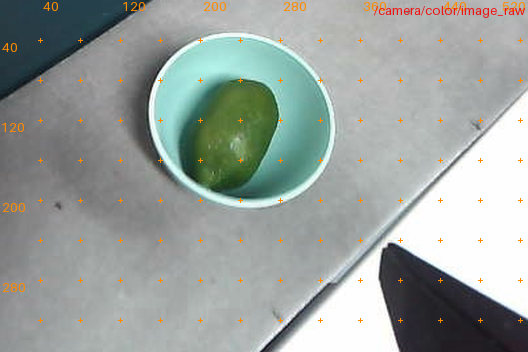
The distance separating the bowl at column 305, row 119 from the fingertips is 29.4 cm.
